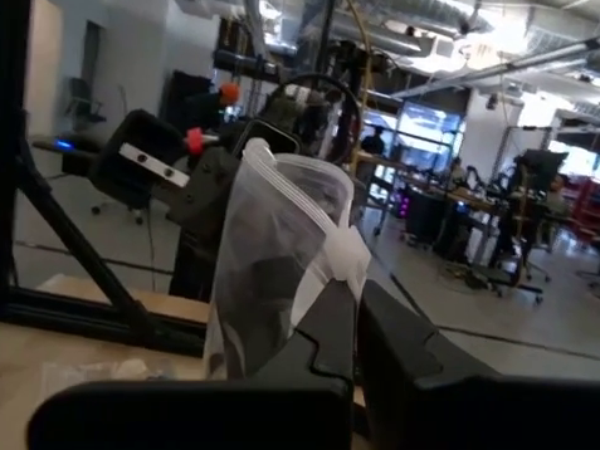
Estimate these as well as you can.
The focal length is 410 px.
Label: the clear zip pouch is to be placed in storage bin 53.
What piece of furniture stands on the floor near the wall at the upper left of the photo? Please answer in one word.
Chair
closer one? the spot at pixel (503, 326) / the spot at pixel (273, 38)
The spot at pixel (503, 326)
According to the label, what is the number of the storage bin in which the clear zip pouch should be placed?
Bin 53
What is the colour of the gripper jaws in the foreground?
Black
Which is further off, the spot seen at (274, 268) or the spot at pixel (414, 55)?
The spot at pixel (414, 55)
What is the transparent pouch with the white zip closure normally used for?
It is normally used for storing and carrying small items.
Tell me how far it is between the spot at pixel (503, 326) and the spot seen at (274, 268). No need to be exact.
3.5 meters
